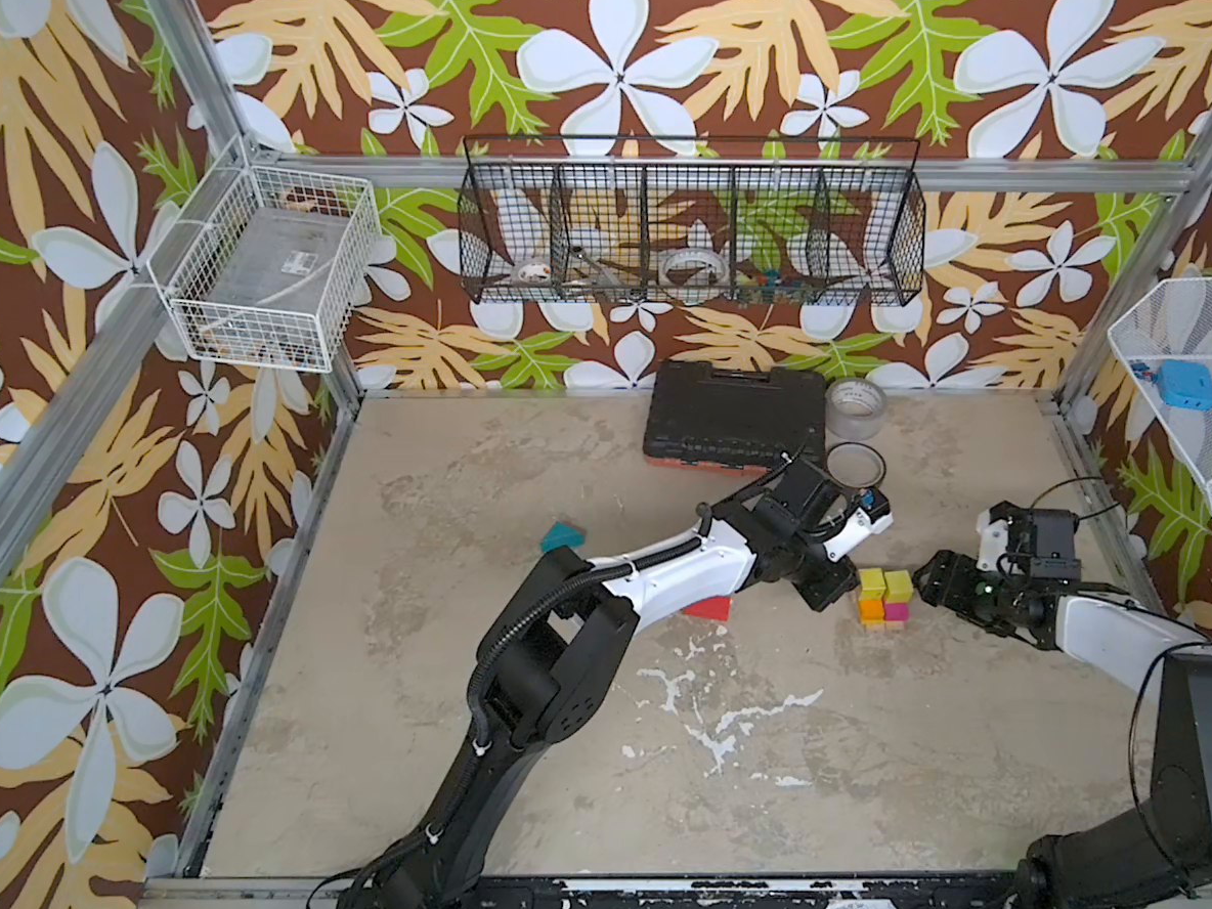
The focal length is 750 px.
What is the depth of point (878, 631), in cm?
95.3
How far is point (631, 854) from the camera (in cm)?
80.8
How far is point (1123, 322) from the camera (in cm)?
89.0
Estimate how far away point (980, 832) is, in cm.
81.9
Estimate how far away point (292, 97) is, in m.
0.891
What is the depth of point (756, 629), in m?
0.965
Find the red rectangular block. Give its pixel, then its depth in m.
(718, 608), 0.986 m
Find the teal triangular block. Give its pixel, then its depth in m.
(559, 534), 1.036 m
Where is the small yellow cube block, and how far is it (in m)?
(899, 590), 0.928 m
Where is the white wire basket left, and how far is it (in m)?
(269, 267), 0.874 m
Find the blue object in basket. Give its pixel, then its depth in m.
(1180, 382), 0.873 m
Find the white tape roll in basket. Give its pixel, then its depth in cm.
(689, 264), 100.0 cm
